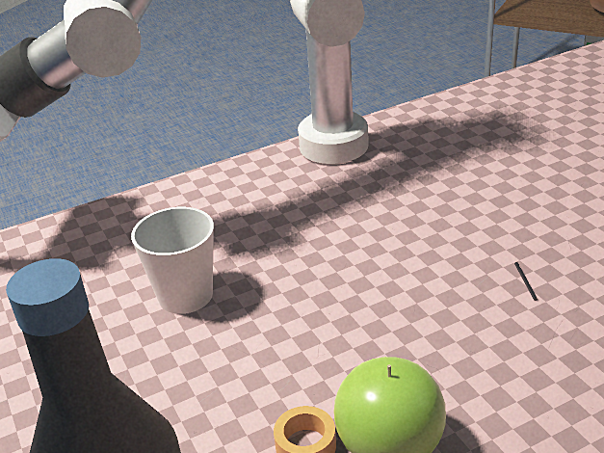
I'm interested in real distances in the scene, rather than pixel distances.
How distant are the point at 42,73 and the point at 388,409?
0.442m

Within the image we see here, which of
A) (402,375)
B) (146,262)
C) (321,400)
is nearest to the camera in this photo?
(402,375)

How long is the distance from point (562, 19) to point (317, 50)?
61.17 inches

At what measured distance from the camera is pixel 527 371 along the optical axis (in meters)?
0.677

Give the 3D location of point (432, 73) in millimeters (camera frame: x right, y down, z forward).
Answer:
(442, -520, 2730)

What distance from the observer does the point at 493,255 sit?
0.807m

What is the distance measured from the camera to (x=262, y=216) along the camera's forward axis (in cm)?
89.2

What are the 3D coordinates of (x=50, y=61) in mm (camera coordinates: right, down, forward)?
(-231, -152, 736)

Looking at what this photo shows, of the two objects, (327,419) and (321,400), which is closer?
(327,419)

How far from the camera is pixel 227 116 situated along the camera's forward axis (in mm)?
2580

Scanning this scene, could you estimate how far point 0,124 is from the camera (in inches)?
29.67

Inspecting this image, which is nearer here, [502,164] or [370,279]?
[370,279]

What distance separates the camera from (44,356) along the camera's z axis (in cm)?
33.6

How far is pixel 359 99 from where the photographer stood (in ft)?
8.561

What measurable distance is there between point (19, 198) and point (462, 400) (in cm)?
186.5

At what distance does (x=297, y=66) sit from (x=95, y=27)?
220.1 cm

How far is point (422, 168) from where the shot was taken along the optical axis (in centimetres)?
95.1
